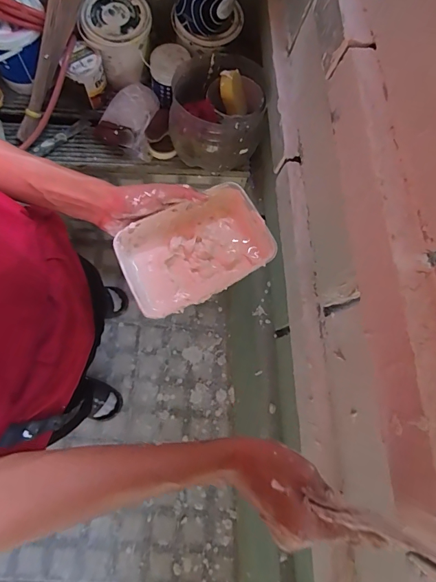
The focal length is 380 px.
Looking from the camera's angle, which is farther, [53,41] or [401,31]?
[53,41]

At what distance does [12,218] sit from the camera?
372 millimetres

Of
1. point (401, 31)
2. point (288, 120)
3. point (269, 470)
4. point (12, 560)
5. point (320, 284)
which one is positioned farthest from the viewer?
point (12, 560)

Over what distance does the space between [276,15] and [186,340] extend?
1066 mm

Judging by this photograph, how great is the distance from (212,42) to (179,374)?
107.5cm

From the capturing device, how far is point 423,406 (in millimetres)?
404

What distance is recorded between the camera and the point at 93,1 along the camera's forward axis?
0.877 meters

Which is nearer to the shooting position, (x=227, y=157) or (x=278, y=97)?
(x=278, y=97)

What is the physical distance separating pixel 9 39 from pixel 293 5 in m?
0.672

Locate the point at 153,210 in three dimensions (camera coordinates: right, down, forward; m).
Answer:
(-0.077, -0.099, 0.435)

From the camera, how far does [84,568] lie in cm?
126.8

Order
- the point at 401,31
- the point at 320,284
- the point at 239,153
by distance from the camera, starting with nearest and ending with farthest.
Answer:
the point at 401,31 → the point at 320,284 → the point at 239,153

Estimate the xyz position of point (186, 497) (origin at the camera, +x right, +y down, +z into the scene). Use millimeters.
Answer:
(-114, 659, 1346)

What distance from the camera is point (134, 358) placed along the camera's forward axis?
4.676ft

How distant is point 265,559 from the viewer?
127.1 centimetres

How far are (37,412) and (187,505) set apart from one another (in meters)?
1.069

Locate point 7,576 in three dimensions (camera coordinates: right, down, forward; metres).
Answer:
(-0.646, 0.849, 1.236)

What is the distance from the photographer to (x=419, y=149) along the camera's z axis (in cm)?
45.3

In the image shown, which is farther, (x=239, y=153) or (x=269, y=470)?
(x=239, y=153)

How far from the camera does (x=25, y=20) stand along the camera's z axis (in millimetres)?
810

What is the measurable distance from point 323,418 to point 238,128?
0.611 metres

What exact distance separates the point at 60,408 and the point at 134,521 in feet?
3.277

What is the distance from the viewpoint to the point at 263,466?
0.391 meters
